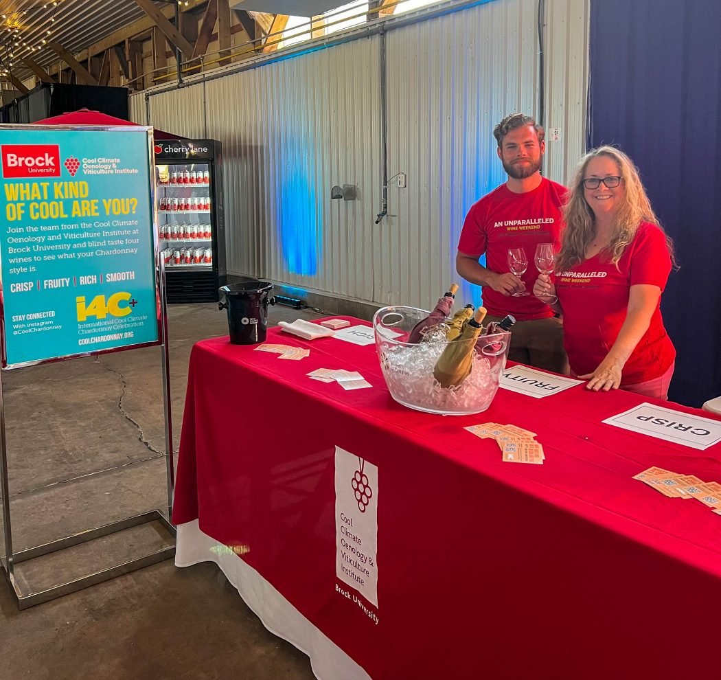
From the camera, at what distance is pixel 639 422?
1.87 metres

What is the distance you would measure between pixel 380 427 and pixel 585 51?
169 inches

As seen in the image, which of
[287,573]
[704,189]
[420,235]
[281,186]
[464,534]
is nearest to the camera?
[464,534]

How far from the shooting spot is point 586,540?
4.41 ft

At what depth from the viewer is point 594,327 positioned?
8.61 ft

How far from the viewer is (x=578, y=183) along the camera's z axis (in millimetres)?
2631

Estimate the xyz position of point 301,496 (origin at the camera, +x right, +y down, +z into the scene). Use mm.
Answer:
(-191, 512, 2238)

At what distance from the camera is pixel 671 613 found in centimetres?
121

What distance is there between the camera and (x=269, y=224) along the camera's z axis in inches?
373

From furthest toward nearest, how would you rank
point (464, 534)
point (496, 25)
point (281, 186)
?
point (281, 186)
point (496, 25)
point (464, 534)

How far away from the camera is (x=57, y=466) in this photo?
4102 mm

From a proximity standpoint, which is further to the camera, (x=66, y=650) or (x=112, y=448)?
(x=112, y=448)

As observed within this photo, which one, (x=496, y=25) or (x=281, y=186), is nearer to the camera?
(x=496, y=25)

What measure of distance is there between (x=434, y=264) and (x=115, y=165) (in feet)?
14.1

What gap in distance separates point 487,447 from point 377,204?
5995mm

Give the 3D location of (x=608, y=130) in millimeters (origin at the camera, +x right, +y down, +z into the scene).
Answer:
(1718, -1452, 4750)

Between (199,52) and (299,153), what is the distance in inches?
157

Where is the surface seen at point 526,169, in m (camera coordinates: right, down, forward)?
(0.80, -0.82, 3.30)

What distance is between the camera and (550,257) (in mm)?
2666

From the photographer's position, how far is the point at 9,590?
2834 millimetres

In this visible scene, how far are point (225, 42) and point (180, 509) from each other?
947 cm

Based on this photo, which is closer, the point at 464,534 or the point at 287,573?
the point at 464,534

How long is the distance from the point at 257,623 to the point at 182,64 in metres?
10.0
